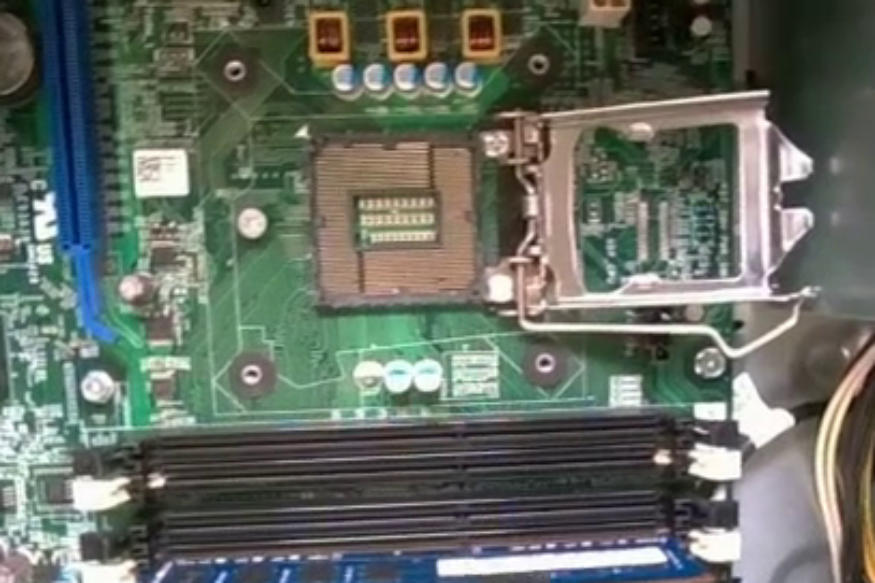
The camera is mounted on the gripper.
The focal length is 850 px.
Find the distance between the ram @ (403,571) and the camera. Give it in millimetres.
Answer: about 204 millimetres
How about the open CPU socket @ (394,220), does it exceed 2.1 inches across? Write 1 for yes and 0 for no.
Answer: 0
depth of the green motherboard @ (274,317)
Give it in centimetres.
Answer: about 21.6 centimetres
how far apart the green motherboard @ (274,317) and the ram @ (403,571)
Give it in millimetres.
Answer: about 71 millimetres
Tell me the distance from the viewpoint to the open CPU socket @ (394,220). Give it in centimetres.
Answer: about 21.4 centimetres
